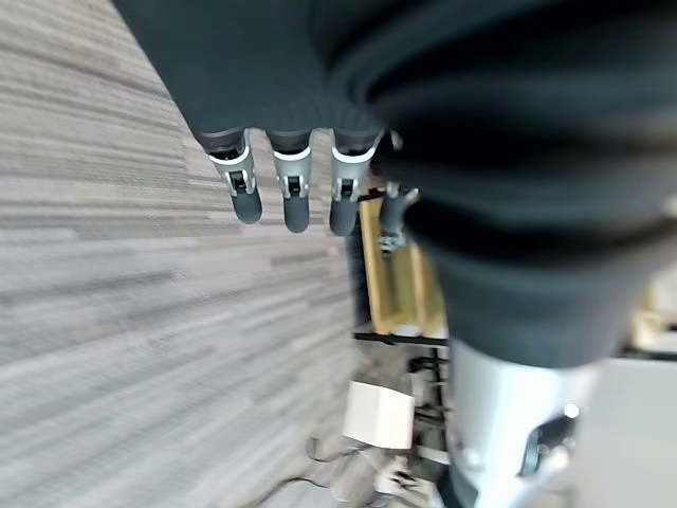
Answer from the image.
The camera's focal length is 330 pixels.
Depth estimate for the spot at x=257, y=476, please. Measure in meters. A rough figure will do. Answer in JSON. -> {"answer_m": 0.91}
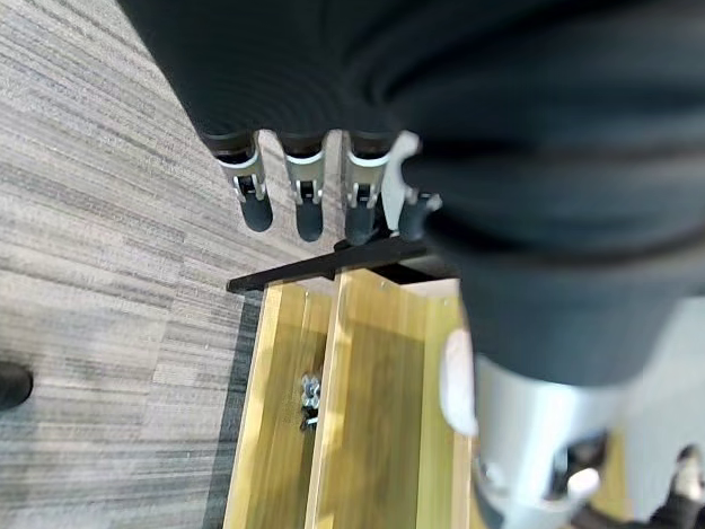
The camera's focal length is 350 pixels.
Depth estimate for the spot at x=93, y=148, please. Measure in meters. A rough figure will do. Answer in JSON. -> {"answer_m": 0.57}
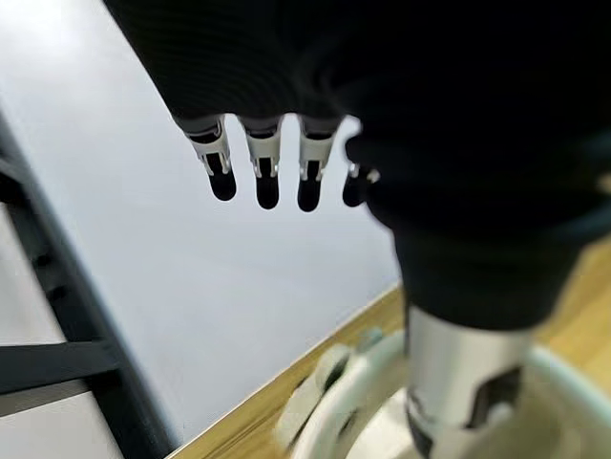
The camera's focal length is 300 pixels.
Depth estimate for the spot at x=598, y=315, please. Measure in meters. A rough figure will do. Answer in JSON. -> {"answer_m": 0.19}
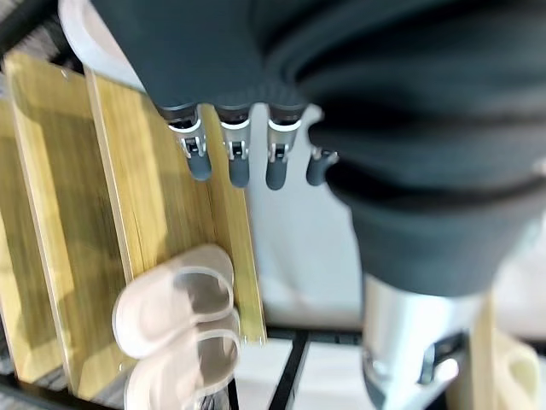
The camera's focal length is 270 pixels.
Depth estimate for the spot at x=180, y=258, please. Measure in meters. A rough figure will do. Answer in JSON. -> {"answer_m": 0.41}
